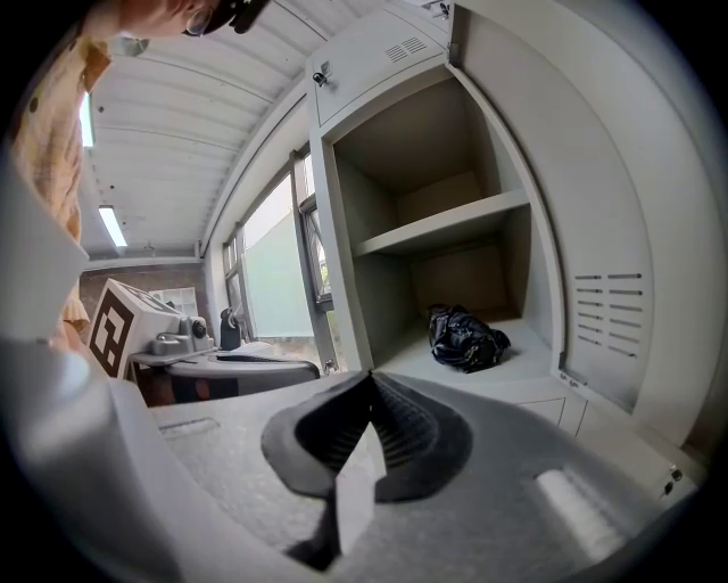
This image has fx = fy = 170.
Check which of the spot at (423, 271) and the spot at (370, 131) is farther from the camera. The spot at (423, 271), it's more distant.
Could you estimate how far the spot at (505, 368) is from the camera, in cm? Roughly 16.9 cm from the viewpoint.
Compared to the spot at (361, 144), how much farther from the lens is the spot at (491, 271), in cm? The spot at (491, 271) is 17.4 cm farther back.
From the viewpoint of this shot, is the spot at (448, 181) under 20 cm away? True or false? False
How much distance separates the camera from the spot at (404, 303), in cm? The spot at (404, 303) sits about 48.9 cm away.
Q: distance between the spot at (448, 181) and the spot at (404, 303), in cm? Estimated: 44.1 cm.
